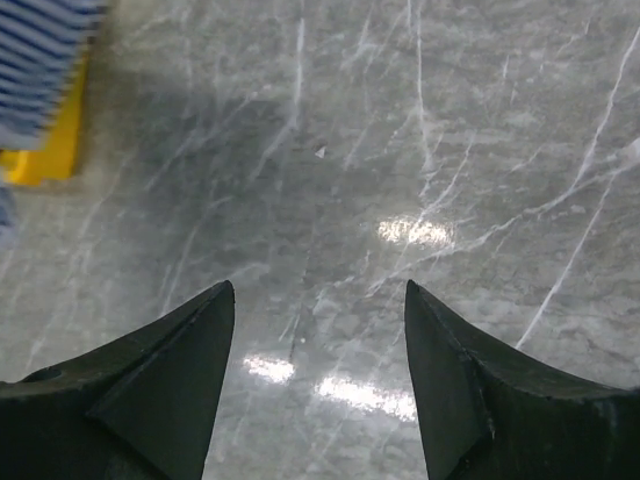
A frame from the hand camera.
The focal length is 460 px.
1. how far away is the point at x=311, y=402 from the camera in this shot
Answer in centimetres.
37.6 cm
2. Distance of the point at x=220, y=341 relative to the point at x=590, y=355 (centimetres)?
26.9 cm
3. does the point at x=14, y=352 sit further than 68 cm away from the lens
No
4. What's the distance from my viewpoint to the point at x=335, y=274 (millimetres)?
377 mm
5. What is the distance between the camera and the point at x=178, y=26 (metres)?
0.472 m
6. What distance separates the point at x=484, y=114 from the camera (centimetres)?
33.7 cm
